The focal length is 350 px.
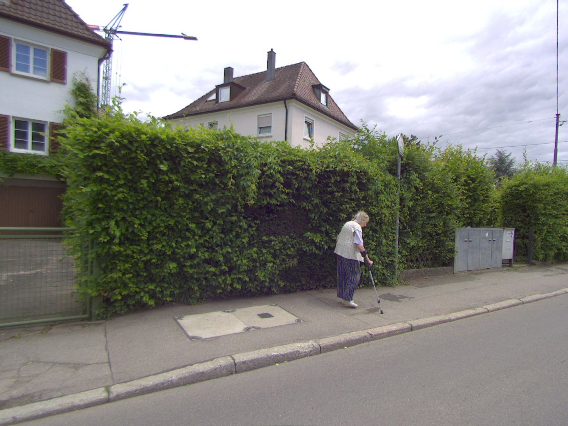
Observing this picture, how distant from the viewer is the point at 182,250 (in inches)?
202

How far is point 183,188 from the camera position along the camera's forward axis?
5016mm

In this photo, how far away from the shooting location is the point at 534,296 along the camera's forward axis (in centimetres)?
691

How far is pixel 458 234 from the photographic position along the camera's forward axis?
8.75 m

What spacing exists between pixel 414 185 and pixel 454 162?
2.39 m

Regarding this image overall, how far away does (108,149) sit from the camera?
4.47 metres

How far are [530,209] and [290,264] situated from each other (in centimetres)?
927

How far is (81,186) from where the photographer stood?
192 inches

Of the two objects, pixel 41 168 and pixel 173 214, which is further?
pixel 41 168

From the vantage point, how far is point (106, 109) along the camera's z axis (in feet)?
14.7

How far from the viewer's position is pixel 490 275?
851cm

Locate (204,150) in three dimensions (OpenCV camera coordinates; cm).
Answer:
(-115, -87, 508)

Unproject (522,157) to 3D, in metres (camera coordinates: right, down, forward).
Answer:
(7.84, -1.77, 11.44)

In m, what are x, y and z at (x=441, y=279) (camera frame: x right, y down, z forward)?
(3.49, 1.41, 7.70)

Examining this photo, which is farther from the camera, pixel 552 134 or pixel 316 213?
pixel 552 134

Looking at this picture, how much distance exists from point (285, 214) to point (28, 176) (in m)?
12.9

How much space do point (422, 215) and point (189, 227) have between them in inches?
220

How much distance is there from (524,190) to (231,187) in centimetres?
1021

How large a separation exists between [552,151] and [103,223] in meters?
30.7

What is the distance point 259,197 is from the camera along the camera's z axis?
5.63 m

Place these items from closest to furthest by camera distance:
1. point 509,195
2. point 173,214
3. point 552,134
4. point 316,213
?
point 173,214 < point 316,213 < point 509,195 < point 552,134

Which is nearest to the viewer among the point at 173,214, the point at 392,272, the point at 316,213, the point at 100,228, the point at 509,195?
the point at 100,228

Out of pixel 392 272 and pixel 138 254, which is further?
pixel 392 272
